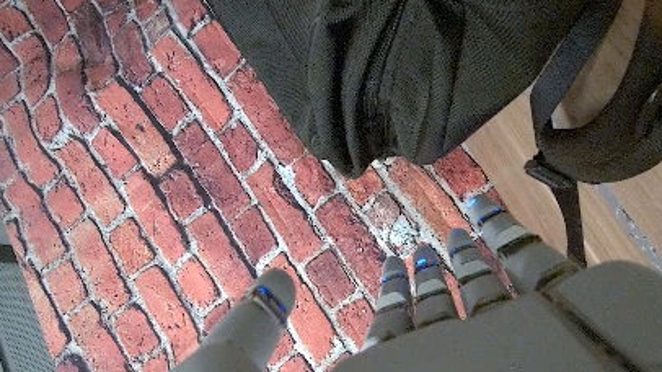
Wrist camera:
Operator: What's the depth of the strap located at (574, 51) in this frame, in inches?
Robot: Approximately 8.5 inches
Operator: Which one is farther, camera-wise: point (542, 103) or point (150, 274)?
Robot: Point (150, 274)
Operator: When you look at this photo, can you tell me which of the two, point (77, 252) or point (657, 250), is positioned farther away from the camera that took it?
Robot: Point (77, 252)
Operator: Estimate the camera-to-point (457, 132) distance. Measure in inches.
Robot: Approximately 6.8 inches
